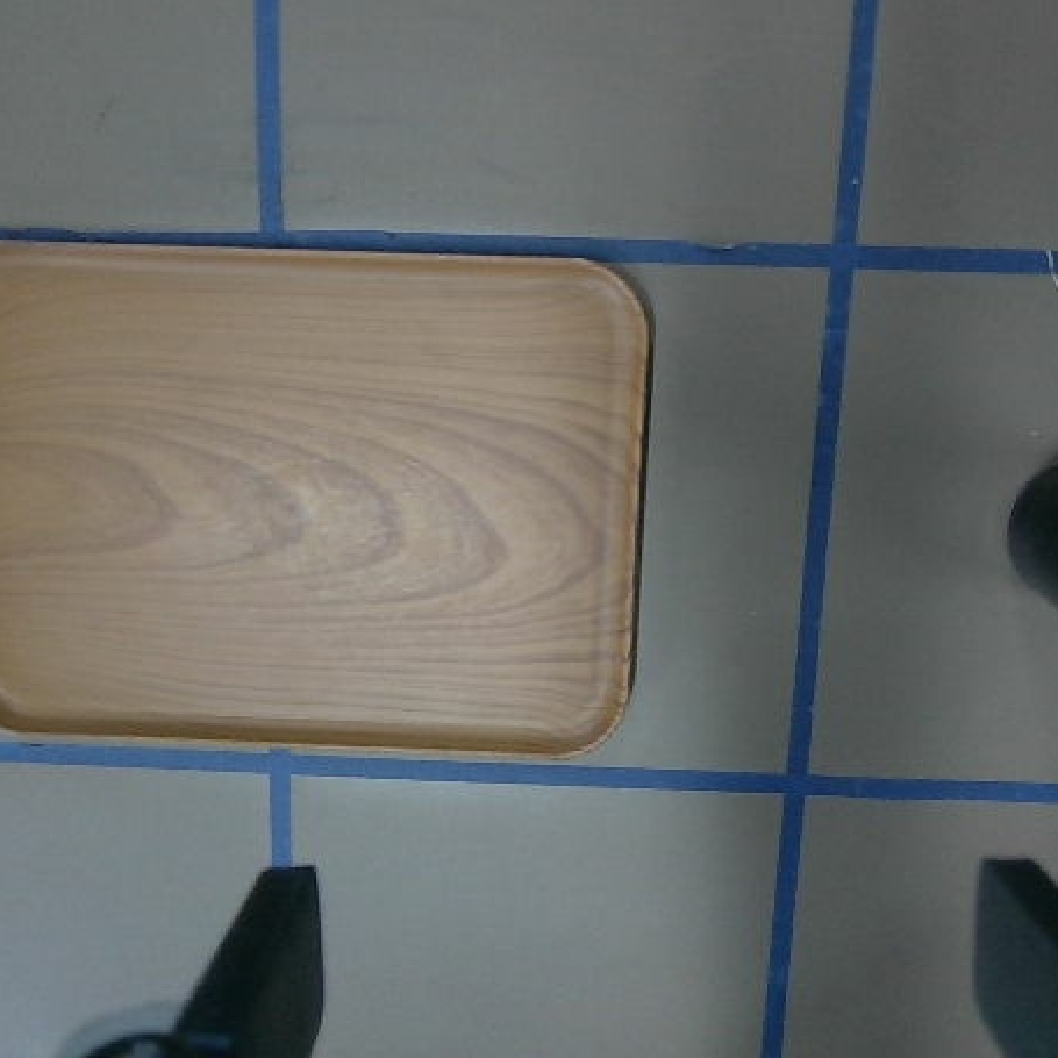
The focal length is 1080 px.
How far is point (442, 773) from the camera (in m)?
0.50
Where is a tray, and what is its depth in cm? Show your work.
Location: (280, 498)
Endpoints: (276, 741), (292, 253)
Span in pixels = √((292 − 276)² + (741 − 253)²) = 488 px
True span ≈ 22.1 cm
Depth = focal length × true span ÷ span in pixels = 1080 × 22.1 ÷ 488 = 48.9 cm
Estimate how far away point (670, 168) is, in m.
0.44
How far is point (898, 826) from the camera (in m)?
0.50
